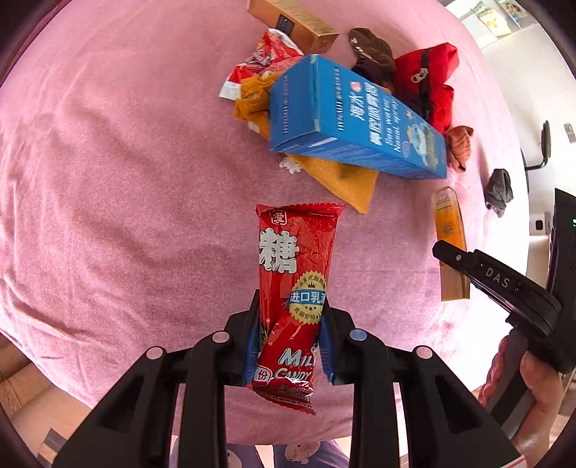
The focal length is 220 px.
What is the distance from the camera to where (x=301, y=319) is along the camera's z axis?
89mm

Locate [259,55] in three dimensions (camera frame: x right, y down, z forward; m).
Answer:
(-0.028, -0.175, 0.154)

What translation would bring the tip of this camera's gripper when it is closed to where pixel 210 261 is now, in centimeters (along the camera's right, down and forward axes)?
(-5.2, -2.1, 1.1)

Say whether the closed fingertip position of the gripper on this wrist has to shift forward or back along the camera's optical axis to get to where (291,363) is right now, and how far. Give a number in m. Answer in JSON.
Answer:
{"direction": "back", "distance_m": 0.046}

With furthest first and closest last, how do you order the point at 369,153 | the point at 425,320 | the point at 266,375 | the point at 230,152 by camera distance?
the point at 425,320 > the point at 230,152 > the point at 369,153 > the point at 266,375

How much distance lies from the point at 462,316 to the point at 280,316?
28.6 cm

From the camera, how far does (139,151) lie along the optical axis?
0.422 feet

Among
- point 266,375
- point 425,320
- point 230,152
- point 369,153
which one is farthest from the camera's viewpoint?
point 425,320

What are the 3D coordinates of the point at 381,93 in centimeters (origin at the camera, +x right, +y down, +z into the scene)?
(5.7, -9.0, 10.5)

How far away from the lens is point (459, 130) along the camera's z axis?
184 millimetres

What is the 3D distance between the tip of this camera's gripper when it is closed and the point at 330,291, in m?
0.047

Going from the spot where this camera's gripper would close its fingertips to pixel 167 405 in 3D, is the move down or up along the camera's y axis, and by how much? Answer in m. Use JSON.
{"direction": "down", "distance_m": 0.019}

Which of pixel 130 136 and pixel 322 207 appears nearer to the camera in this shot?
pixel 322 207

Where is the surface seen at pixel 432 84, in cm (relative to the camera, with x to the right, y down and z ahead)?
(16.4, -17.8, 16.4)

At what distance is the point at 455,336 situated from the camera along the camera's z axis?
218 millimetres

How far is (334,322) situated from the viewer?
3.38 inches

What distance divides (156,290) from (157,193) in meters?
0.067

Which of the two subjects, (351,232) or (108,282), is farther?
(351,232)

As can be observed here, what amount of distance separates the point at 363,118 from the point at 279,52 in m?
0.136

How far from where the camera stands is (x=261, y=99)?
0.119m

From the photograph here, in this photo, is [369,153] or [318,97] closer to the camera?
[318,97]

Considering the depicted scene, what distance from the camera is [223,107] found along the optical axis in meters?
0.147

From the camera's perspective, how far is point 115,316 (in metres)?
0.118

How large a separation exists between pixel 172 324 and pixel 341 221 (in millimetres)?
148

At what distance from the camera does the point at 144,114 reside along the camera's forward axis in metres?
0.129

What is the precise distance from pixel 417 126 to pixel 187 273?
0.200 m

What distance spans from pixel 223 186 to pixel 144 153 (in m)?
0.069
